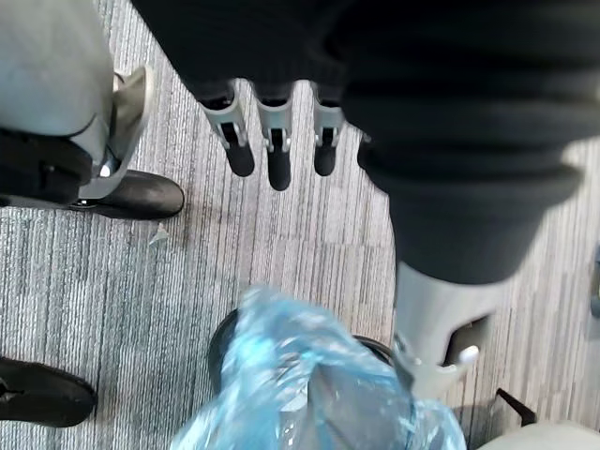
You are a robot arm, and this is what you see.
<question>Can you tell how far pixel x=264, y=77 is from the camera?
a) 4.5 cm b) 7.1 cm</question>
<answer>b</answer>
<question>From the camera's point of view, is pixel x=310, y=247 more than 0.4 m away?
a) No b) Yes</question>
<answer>b</answer>
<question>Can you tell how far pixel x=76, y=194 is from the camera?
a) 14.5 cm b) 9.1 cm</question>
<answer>a</answer>
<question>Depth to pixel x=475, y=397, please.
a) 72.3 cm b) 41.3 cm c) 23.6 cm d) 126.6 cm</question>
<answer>a</answer>
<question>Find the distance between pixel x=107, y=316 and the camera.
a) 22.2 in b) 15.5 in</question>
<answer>b</answer>
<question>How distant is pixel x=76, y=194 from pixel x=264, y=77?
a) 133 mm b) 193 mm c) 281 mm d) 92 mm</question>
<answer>a</answer>
